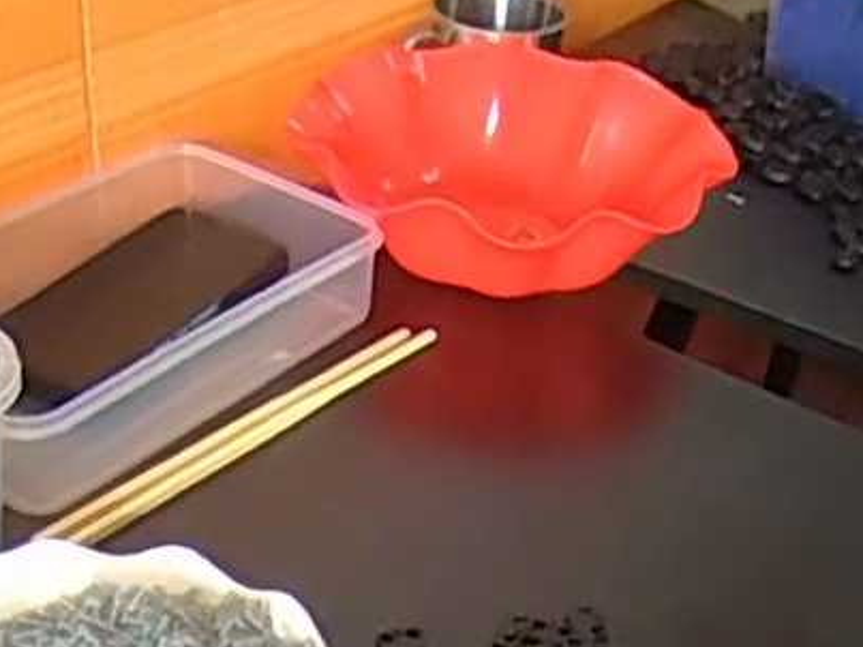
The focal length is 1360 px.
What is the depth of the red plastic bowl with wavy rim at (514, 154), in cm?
74.6
